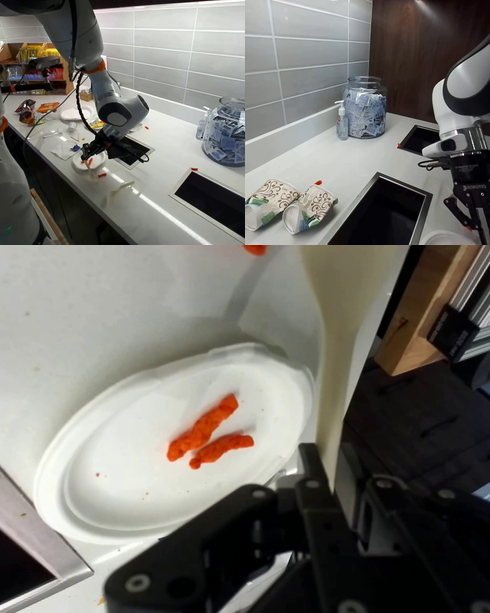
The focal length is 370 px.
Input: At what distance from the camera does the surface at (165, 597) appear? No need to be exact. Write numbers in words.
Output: eighty-three millimetres
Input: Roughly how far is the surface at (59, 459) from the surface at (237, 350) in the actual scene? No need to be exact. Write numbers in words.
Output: eighty-one millimetres
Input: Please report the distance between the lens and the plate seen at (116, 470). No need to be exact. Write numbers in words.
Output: one hundred ninety-two millimetres
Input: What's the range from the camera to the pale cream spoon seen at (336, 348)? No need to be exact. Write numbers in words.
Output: one hundred forty-eight millimetres
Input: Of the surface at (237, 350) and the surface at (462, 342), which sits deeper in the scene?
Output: the surface at (462, 342)
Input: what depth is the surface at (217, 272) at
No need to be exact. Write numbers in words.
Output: one hundred thirty-eight millimetres
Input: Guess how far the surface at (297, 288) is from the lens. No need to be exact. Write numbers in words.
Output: one hundred sixty-two millimetres
